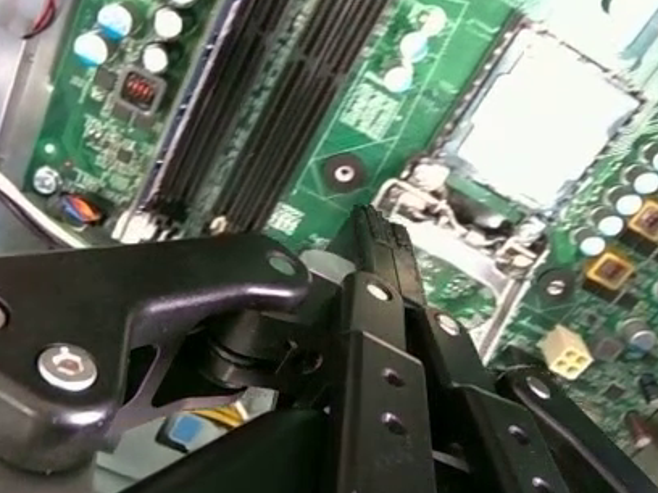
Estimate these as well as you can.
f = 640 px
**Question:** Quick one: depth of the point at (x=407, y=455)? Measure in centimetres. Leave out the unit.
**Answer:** 8.0

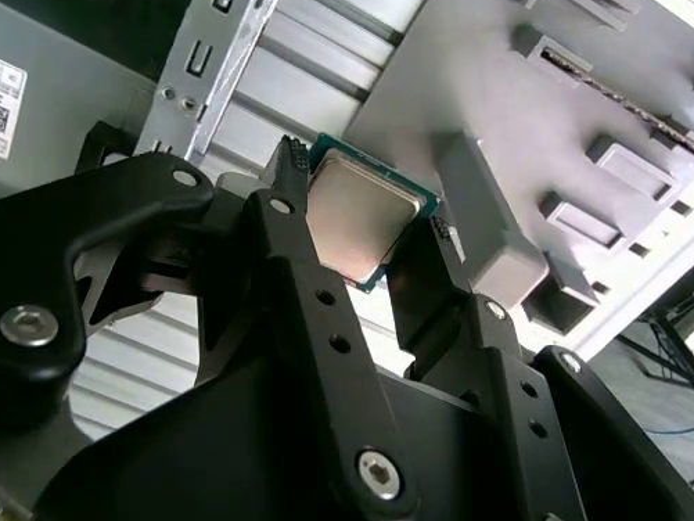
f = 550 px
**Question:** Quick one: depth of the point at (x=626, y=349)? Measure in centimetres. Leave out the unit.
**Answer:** 162.7

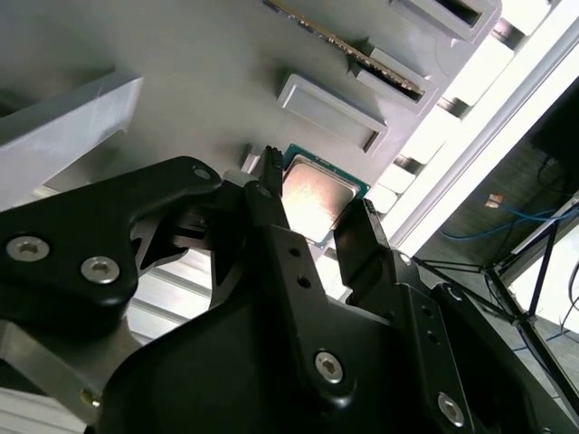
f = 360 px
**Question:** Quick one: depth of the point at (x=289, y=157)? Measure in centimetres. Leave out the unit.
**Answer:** 14.4

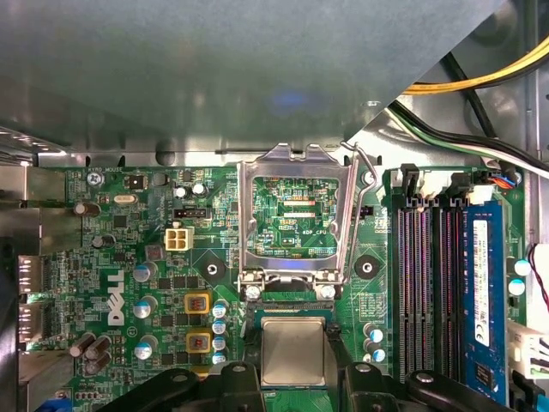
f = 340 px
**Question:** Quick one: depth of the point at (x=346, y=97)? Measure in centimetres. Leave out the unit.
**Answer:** 9.4

